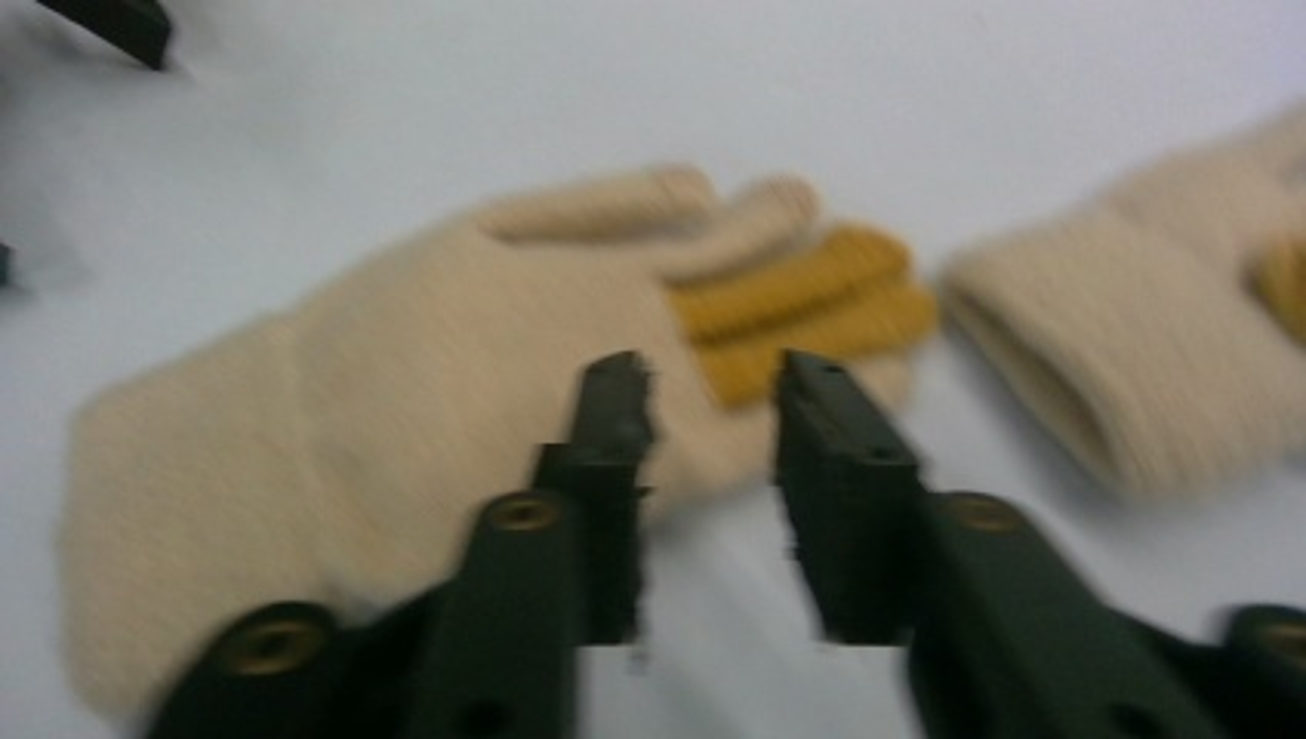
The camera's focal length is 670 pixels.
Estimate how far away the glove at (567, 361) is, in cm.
14.6
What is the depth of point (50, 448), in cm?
15.9
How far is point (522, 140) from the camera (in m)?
0.21
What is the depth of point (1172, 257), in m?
0.16
